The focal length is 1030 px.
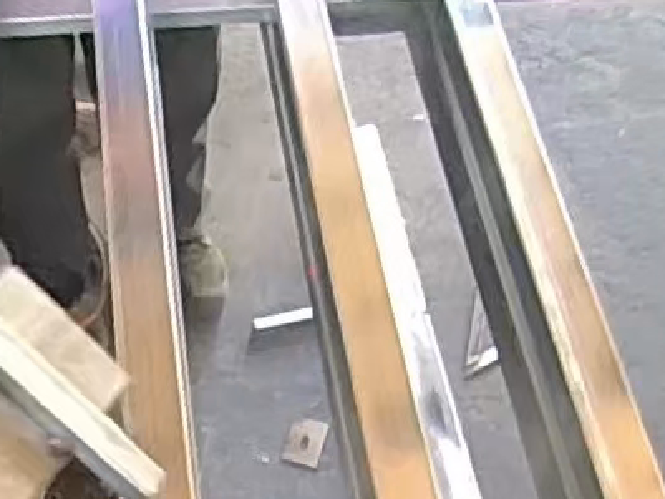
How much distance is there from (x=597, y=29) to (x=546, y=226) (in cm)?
163.8

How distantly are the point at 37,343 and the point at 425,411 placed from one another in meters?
1.121

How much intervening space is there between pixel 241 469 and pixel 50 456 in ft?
3.566

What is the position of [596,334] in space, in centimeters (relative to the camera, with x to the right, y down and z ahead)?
(17.7, 5.7, 69.4)

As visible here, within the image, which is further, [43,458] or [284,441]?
[284,441]

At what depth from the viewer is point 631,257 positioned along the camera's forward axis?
6.388 feet

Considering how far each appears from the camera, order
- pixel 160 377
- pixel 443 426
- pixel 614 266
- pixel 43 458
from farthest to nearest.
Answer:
pixel 614 266 → pixel 443 426 → pixel 160 377 → pixel 43 458

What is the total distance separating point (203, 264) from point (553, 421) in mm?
1122

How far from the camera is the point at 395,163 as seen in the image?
6.652 feet

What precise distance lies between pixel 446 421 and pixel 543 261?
3.086 ft

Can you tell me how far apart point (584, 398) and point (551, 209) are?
158 millimetres

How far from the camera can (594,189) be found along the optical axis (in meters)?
2.053

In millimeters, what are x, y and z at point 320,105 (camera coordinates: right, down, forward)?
(-9, -110, 790)

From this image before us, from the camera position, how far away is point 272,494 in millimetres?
1593

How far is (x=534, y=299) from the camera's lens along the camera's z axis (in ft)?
2.354

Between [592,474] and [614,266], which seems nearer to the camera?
[592,474]

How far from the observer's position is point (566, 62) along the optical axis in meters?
2.230

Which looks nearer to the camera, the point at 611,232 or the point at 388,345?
the point at 388,345

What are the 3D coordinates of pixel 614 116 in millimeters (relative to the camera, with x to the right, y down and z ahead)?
(579, -272, 2137)

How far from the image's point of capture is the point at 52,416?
557 mm

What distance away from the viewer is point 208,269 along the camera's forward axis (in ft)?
5.795

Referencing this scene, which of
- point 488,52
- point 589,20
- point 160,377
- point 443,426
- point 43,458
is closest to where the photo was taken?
point 43,458

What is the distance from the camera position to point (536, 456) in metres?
0.742
